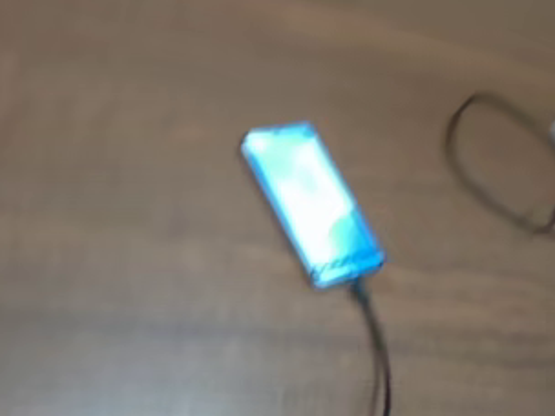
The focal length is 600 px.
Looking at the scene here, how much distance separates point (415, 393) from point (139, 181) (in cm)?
27.6

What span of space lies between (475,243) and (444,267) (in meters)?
0.056

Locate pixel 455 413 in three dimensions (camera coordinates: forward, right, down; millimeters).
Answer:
(465, 142, 164)

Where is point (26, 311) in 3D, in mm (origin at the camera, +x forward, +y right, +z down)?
(386, -166, 68)

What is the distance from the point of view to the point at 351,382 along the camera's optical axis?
445 millimetres

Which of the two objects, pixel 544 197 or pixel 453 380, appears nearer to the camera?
pixel 453 380

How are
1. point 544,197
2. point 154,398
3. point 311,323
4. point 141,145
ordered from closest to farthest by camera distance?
point 154,398, point 311,323, point 141,145, point 544,197

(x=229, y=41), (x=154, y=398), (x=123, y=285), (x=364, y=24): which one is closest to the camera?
(x=154, y=398)

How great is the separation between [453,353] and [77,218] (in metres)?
0.325

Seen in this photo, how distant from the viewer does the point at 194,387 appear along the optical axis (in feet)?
1.309

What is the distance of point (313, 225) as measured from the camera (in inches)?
20.02

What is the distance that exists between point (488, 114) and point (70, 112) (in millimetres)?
481

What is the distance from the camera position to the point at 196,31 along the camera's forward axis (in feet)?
1.987

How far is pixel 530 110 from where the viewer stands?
2.490 ft

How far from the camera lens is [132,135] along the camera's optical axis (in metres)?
0.501

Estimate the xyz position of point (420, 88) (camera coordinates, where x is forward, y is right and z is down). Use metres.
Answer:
(0.696, 0.165, -0.137)

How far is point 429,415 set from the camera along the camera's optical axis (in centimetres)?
45.6

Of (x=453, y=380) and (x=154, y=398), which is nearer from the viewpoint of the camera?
(x=154, y=398)

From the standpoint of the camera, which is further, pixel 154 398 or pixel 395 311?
pixel 395 311

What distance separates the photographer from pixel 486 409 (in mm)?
478

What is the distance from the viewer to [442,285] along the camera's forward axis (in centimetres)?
53.6

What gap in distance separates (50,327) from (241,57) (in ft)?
1.121

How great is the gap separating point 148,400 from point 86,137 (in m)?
0.220
